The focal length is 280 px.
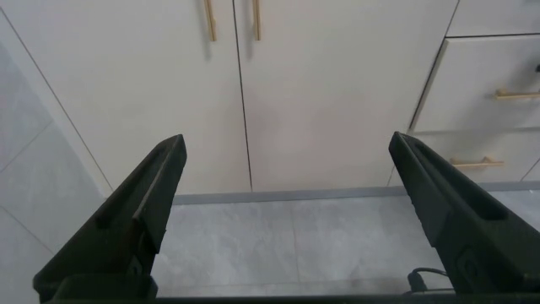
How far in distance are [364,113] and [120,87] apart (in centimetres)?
56.1

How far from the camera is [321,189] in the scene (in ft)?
2.862

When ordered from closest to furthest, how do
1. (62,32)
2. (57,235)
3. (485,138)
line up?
(62,32) → (57,235) → (485,138)

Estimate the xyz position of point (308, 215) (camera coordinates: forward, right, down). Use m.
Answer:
(0.931, 0.132, 0.210)

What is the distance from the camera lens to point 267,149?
2.430ft

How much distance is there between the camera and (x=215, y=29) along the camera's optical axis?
51.9 centimetres

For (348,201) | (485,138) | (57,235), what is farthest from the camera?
(348,201)

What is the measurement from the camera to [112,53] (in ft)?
1.744

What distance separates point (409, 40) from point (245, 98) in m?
0.362

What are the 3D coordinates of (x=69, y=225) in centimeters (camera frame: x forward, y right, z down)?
(65.6, -48.3, 17.3)

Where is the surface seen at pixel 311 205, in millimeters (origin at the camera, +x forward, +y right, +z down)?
(955, 147, 180)

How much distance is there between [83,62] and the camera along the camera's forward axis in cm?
53.9

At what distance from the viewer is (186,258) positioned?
835 millimetres

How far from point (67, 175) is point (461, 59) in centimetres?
94.6

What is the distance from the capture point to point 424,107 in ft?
2.212

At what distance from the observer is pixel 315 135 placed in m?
0.717

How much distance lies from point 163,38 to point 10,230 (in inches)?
17.95

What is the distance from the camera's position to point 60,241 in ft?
2.047

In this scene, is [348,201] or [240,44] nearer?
[240,44]

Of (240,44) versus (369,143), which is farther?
(369,143)

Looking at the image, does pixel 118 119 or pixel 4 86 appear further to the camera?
pixel 118 119

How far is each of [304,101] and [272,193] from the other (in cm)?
41.1

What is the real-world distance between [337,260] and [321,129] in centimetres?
40.7
